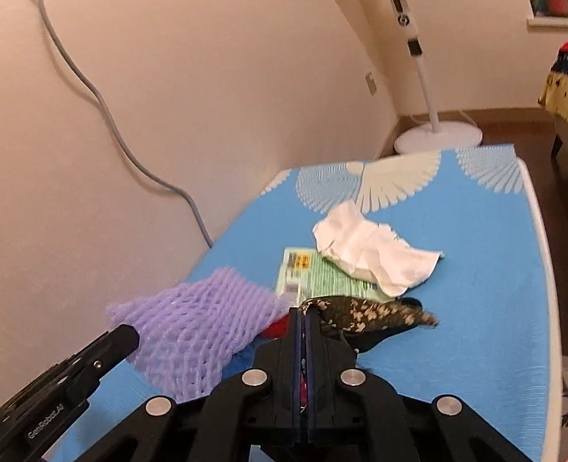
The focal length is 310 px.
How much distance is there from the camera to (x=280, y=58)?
649 millimetres

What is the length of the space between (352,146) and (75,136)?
32.16 inches

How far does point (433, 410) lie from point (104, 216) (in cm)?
40.5

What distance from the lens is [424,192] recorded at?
39.2cm

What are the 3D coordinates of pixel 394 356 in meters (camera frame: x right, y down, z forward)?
(0.091, 0.104, 0.230)

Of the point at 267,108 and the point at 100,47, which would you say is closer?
the point at 100,47

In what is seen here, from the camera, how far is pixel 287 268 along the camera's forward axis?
33.4cm

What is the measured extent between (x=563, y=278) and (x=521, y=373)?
1.934 ft

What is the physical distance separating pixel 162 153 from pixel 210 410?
0.421m

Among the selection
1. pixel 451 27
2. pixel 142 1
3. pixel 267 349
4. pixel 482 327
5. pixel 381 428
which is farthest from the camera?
pixel 451 27

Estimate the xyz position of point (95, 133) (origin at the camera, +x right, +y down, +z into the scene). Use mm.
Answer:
(-248, -129, 336)

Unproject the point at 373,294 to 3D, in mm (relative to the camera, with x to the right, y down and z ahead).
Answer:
(86, 61, 285)

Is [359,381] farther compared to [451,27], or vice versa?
[451,27]

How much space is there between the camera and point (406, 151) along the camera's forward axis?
3.778 feet

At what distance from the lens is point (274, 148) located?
0.635 m

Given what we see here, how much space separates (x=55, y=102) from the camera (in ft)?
0.931

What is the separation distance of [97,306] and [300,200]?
35.3 cm

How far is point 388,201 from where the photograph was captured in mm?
412

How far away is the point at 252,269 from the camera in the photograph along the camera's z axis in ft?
1.338

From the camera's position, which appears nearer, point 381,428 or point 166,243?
point 381,428

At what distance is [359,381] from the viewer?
7.4 cm

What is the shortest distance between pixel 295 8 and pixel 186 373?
0.889 meters

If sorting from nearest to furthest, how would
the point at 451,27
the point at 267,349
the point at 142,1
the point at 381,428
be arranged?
the point at 381,428
the point at 267,349
the point at 142,1
the point at 451,27
